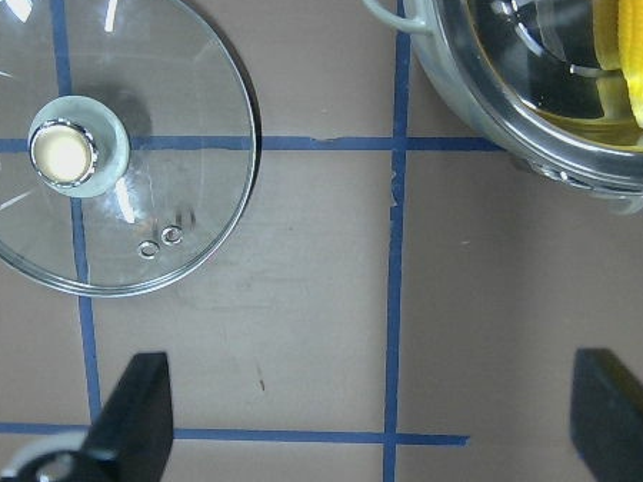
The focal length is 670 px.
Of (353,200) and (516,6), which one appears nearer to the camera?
(516,6)

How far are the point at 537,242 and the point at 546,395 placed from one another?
0.406ft

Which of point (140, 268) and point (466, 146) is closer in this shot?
point (466, 146)

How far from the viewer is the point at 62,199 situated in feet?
1.630

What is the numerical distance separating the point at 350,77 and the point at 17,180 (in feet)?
0.845

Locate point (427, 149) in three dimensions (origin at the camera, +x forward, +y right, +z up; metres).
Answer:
(0.471, 0.075, 0.065)

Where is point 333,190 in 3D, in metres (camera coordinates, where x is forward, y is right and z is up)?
(0.483, 0.009, 0.036)

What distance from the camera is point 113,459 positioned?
0.111 m

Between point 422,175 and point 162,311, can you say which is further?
point 162,311

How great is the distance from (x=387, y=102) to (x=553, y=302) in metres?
0.193

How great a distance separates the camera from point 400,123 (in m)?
0.466

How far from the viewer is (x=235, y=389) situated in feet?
1.753

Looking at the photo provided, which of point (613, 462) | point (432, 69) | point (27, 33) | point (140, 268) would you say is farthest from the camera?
point (140, 268)

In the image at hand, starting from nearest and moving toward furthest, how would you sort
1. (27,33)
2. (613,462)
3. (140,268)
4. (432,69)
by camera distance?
1. (613,462)
2. (432,69)
3. (27,33)
4. (140,268)

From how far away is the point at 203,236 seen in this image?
0.499 m

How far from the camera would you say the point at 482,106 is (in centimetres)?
32.9

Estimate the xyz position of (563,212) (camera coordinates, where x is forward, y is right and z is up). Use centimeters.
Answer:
(47.8, 17.3, 2.1)

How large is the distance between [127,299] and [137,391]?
40.9cm

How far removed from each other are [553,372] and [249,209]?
26.2cm

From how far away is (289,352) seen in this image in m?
0.522

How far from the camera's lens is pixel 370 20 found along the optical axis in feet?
1.466

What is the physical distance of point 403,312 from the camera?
508 millimetres

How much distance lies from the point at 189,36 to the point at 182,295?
0.631 feet
